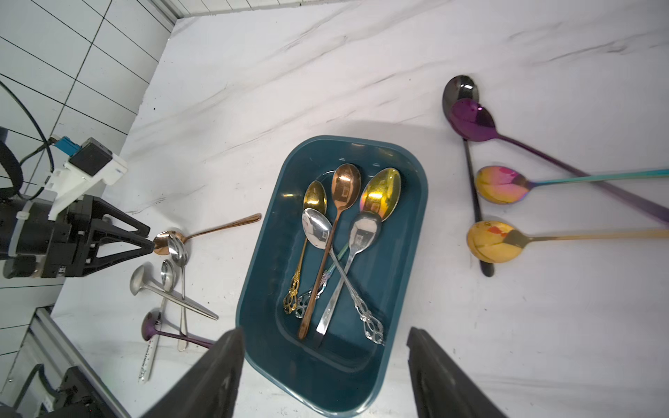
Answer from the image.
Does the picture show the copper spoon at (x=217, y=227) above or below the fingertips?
The copper spoon at (x=217, y=227) appears above the fingertips in the picture.

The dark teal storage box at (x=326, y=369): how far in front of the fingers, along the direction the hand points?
About 9.5 centimeters along the axis.

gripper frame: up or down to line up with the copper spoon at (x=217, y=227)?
You'd move down.

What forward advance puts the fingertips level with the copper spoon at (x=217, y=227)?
The copper spoon at (x=217, y=227): 26.7 centimeters.

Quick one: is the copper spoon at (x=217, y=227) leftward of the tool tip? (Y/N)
Y.

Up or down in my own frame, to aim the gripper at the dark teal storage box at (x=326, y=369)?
Move the gripper down.

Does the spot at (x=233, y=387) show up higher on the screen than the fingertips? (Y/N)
N.

